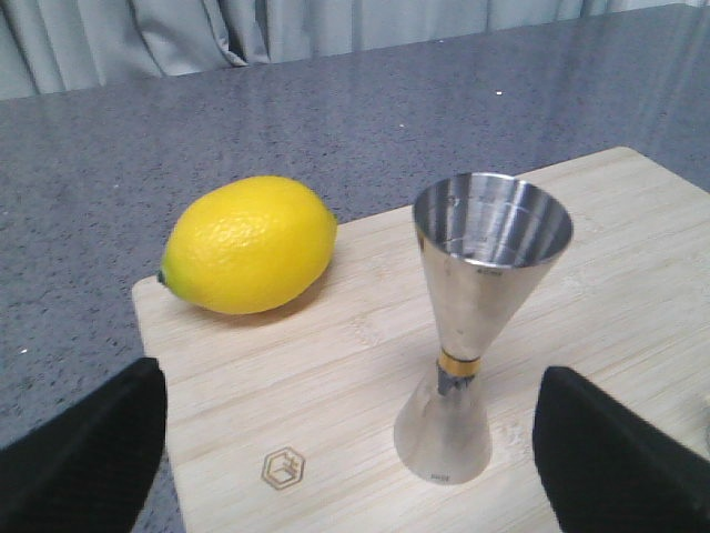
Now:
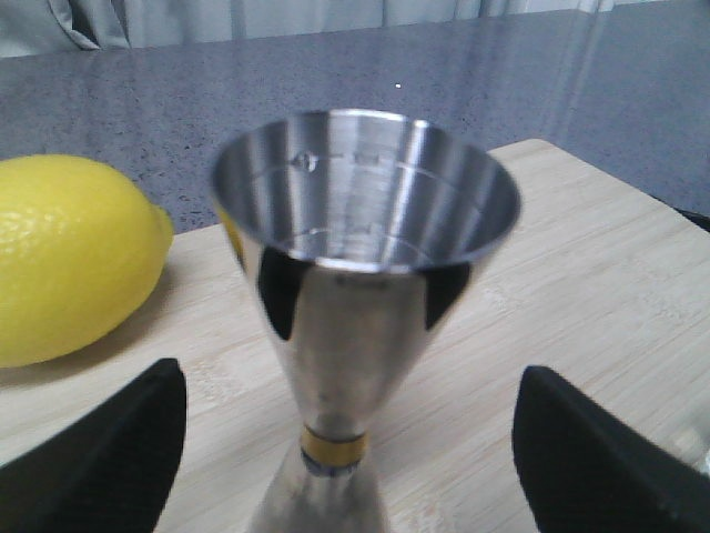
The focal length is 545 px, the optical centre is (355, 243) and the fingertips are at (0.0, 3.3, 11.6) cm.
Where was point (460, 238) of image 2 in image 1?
[542, 249]
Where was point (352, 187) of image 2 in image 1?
[478, 215]
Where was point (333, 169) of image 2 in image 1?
[469, 205]
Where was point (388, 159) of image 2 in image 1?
[500, 200]
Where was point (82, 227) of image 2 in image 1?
[294, 226]
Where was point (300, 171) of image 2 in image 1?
[451, 205]
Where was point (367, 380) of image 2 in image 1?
[483, 326]
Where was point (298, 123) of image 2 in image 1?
[455, 180]
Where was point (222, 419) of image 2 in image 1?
[373, 356]
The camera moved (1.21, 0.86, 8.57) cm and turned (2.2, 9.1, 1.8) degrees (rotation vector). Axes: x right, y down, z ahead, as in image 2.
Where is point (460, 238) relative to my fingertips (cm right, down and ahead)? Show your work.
Match in image 1: (542, 249)
Lens distortion: small
Without the rotation = (542, 249) rotated by (-2.2, -9.1, -1.8) degrees = (450, 265)
Shift in y = 265 - 238 = 27 px
Pixels from centre = 265 - 243 = 22 px
Depth = (focal length * move down - pixels from centre * move ahead) / shift = (545 * 0.86 - 22 * 8.57) / 27 = (468.7 - 188.54) / 27 = 280.16 / 27 = 10.4 cm
Right of the camera = (x - centre x) * depth / focal length = (460 - 355) * 10.4 / 545 = 2.0 cm
Down from the camera = (y - centre y) * depth / focal length = (238 - 243) * 10.4 / 545 = -0.1 cm
From the fingertips = (right, down, depth) - fingertips = (2.0, -0.1, 10.4) - (0.0, 3.3, 11.6) = (2.0, -3.4, -1.2) cm
Would the fingertips close on that exact spot? no
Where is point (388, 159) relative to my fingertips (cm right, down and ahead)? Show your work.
Match in image 1: (500, 200)
Lens distortion: small
Without the rotation = (500, 200) rotated by (-2.2, -9.1, -1.8) degrees = (409, 219)
Shift in y = 219 - 159 = 60 px
Pixels from centre = 219 - 243 = -24 px
Depth = (focal length * move down - pixels from centre * move ahead) / shift = (545 * 0.86 - (-24) * 8.57) / 60 = (468.7 - (-205.68)) / 60 = 674.38 / 60 = 11.2 cm
Right of the camera = (x - centre x) * depth / focal length = (388 - 355) * 11.2 / 545 = 0.7 cm
Down from the camera = (y - centre y) * depth / focal length = (159 - 243) * 11.2 / 545 = -1.7 cm
From the fingertips = (right, down, depth) - fingertips = (0.7, -1.7, 11.2) - (0.0, 3.3, 11.6) = (0.7, -5.0, -0.4) cm
Would the fingertips close on that exact spot? no
